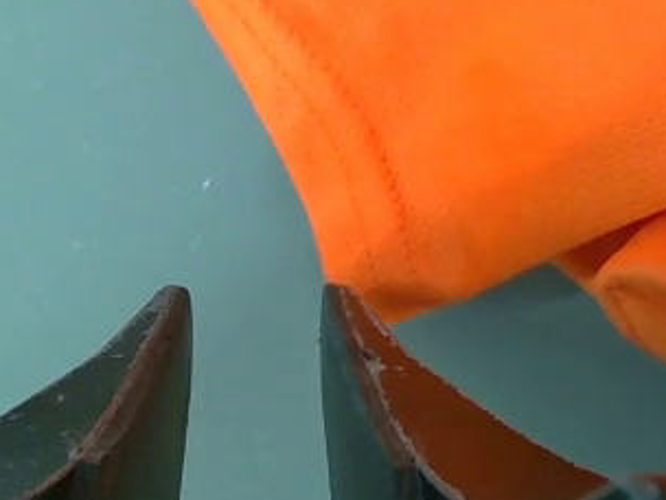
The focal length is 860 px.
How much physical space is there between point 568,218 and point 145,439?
0.071 metres

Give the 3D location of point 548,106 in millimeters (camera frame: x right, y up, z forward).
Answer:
(32, 21, 129)

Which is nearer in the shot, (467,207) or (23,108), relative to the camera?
(467,207)

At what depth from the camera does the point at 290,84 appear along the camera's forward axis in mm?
159

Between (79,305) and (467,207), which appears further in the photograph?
(79,305)

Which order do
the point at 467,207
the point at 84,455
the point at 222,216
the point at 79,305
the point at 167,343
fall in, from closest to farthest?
the point at 84,455
the point at 167,343
the point at 467,207
the point at 222,216
the point at 79,305

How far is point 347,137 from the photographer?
15.6 cm

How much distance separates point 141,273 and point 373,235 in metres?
0.072

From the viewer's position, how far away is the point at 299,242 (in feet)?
0.589

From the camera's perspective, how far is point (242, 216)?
0.605ft

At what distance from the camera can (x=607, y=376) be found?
0.159 meters

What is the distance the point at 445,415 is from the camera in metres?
0.093

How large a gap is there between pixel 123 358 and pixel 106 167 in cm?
10.0

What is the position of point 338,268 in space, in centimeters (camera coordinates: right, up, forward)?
(0.1, -0.3, 16.4)

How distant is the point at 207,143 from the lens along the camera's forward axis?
0.599 ft

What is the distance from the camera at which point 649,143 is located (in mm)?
118

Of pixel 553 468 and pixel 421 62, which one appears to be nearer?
pixel 553 468

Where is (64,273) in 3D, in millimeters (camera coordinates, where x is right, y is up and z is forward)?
(-69, -6, 217)

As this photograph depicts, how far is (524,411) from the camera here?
0.553 feet

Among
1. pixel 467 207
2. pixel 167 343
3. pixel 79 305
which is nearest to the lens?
pixel 167 343

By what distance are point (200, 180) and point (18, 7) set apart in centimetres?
6.2

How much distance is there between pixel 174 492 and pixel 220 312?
0.073 metres
